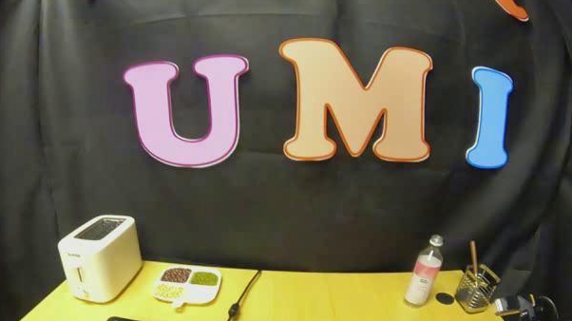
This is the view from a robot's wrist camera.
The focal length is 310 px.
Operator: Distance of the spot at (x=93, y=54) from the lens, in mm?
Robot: 642 millimetres
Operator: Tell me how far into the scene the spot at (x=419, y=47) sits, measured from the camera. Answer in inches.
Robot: 24.6 inches
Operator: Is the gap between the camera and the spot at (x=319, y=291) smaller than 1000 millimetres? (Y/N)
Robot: Y
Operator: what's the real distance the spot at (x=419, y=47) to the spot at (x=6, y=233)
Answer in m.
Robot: 1.183 metres
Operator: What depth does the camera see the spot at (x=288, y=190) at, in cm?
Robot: 69.8 centimetres
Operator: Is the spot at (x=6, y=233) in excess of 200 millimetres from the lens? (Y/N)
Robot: Y
